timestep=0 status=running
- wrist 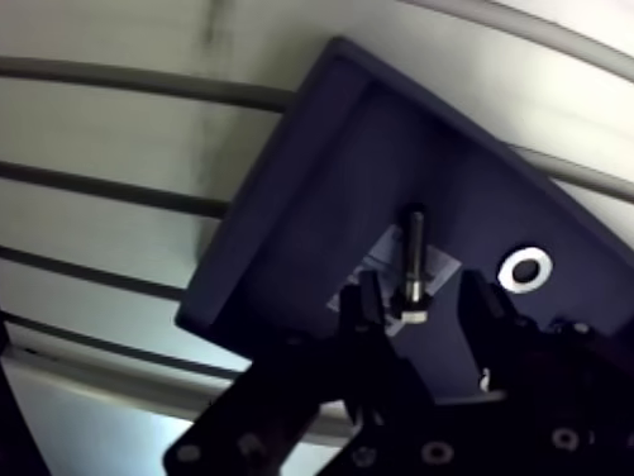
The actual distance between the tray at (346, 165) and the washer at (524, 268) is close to 8.9cm.
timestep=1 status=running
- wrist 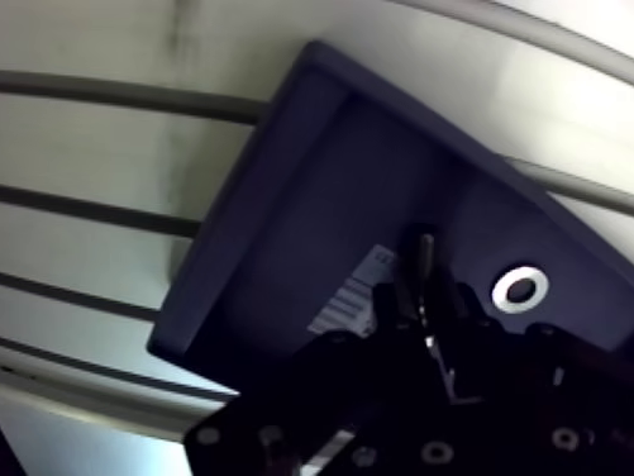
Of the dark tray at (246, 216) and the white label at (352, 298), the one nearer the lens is the dark tray.
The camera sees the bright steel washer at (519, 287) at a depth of 18.1cm.
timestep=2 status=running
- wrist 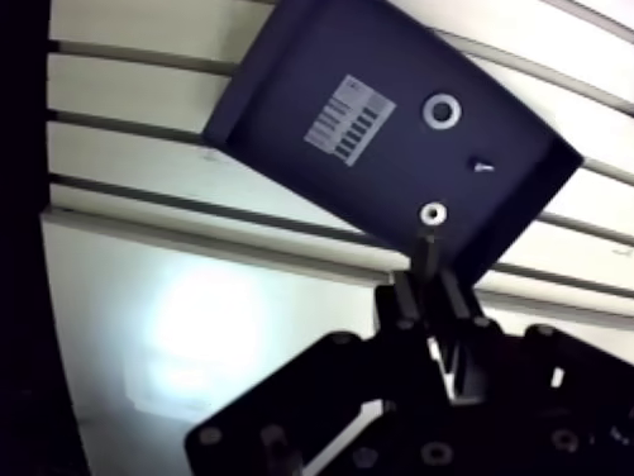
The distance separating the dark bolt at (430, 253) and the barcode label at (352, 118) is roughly 15.1cm.
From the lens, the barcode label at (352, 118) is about 29.4cm away.
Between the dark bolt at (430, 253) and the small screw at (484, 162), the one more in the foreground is the dark bolt.
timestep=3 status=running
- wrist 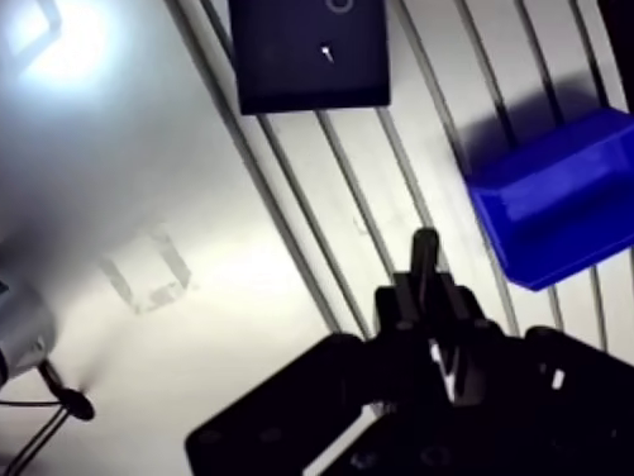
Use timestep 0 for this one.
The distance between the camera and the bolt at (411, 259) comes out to 18.3cm.
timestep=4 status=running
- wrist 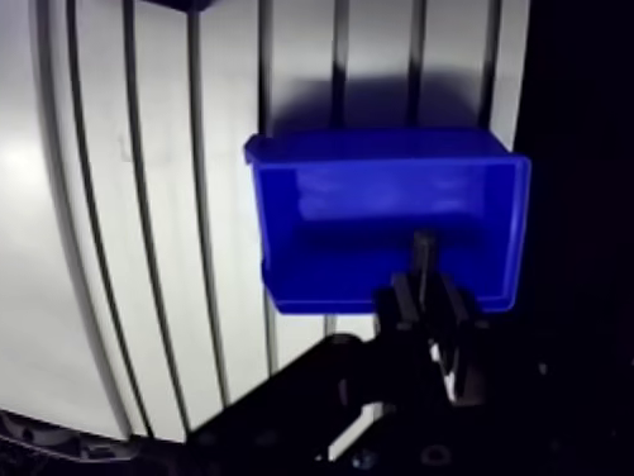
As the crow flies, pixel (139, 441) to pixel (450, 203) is 44.3cm.
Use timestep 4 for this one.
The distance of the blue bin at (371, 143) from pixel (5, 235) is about 33.7cm.
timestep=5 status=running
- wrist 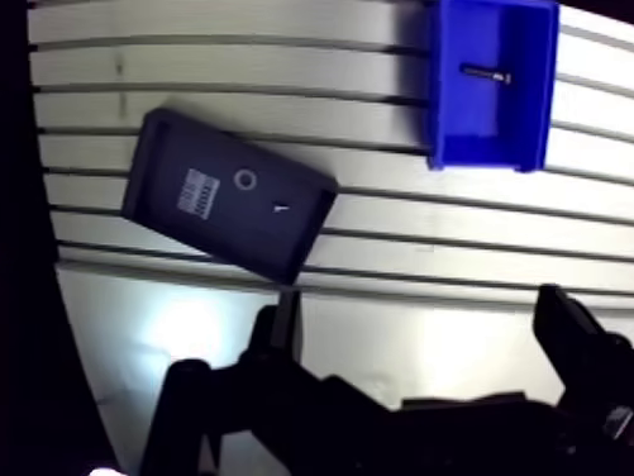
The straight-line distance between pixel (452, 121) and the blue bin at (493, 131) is 4.4cm.
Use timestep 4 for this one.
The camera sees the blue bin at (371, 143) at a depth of 28.7cm.
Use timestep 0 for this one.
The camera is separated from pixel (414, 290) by 19.0cm.
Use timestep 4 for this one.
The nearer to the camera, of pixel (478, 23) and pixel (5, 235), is pixel (478, 23).
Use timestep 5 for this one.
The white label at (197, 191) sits 51.3cm from the camera.
